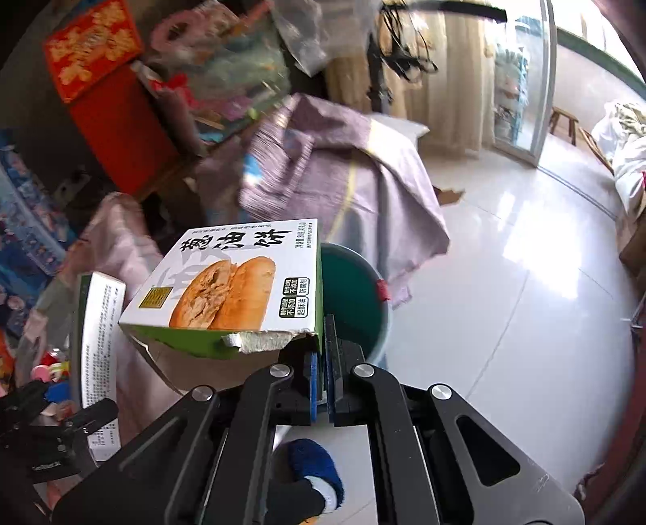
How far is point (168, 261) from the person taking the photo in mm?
141

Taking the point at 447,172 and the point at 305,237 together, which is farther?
the point at 447,172

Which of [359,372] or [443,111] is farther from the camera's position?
[443,111]

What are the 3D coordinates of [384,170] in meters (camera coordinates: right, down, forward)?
(0.118, -0.165, 0.423)

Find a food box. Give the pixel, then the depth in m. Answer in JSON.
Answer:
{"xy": [230, 283], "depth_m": 0.120}

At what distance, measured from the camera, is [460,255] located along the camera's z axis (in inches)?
31.33

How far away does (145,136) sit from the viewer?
1.629 feet

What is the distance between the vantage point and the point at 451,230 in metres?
0.870

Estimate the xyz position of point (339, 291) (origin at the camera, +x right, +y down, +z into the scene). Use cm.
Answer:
(3.1, 4.9, 38.4)

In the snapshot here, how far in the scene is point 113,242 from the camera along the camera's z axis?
365 mm

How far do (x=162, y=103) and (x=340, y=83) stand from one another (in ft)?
2.250

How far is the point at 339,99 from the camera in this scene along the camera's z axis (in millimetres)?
880

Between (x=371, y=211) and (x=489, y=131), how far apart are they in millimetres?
1142

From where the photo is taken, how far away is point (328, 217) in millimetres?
404

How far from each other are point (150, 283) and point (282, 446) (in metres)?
0.652

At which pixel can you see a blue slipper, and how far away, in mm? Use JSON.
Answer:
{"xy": [315, 469], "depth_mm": 445}

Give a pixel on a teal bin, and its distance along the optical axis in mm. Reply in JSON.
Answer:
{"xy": [355, 299], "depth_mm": 369}

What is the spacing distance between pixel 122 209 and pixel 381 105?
0.725 m

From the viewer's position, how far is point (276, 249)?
144mm

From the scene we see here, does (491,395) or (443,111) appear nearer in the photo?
(491,395)
